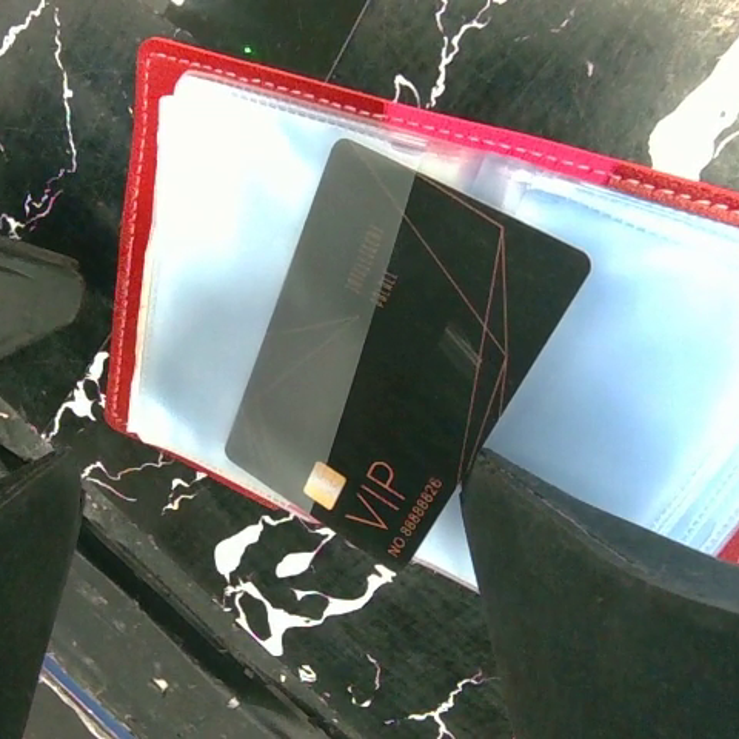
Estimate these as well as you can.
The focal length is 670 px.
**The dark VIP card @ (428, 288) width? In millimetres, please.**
53

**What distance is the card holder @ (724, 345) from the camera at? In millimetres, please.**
118

